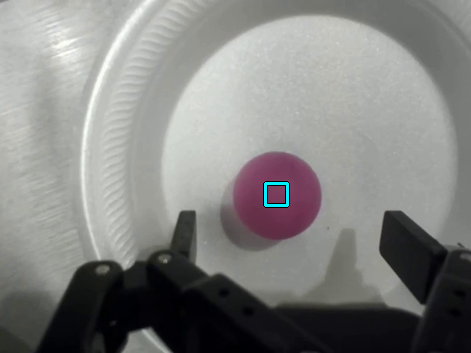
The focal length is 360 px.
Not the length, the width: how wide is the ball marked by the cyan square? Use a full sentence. The width of the ball marked by the cyan square is 38 millimeters.
